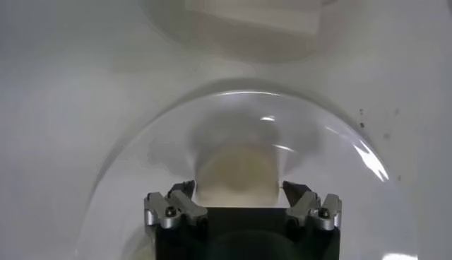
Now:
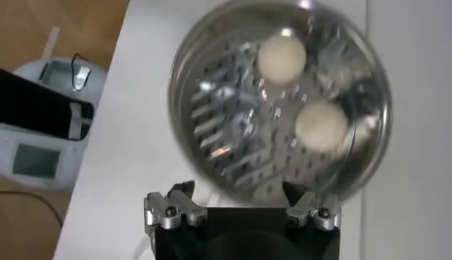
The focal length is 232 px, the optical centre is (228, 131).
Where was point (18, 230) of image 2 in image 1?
out of view
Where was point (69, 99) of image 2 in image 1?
out of view
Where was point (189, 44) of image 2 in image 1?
out of view
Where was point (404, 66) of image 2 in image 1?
out of view
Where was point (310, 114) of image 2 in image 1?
out of view
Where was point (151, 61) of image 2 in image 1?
out of view
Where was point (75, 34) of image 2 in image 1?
out of view
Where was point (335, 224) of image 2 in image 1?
on the gripper
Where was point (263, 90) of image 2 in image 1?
out of view
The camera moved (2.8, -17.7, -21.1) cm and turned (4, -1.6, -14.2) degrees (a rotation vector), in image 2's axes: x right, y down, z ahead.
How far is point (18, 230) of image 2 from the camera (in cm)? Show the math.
Match in image 1: out of view, so can't triangulate
Estimated depth: about 107.1 cm
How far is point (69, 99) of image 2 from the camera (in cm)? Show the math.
Match in image 1: out of view, so can't triangulate
Estimated depth: about 93.2 cm
